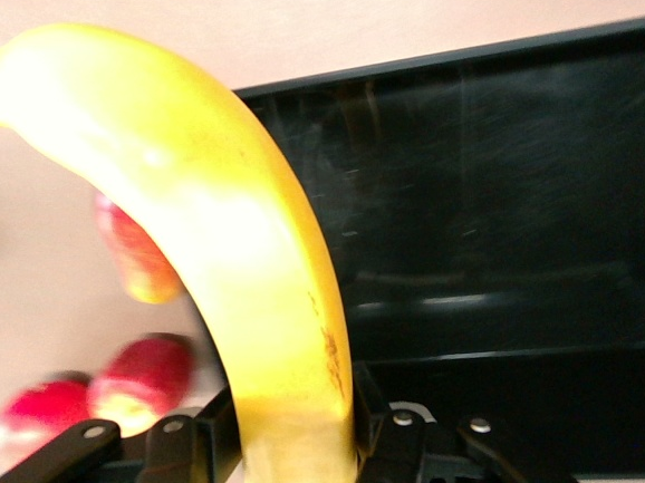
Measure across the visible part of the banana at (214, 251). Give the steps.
Physical size ≈ 12.5 cm
Edge pixels: (41, 26), (353, 432)
Apparent size = √((353 - 41)² + (432 - 26)²) = 512 px
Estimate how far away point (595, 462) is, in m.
0.244
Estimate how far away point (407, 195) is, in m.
0.294
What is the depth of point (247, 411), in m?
0.112
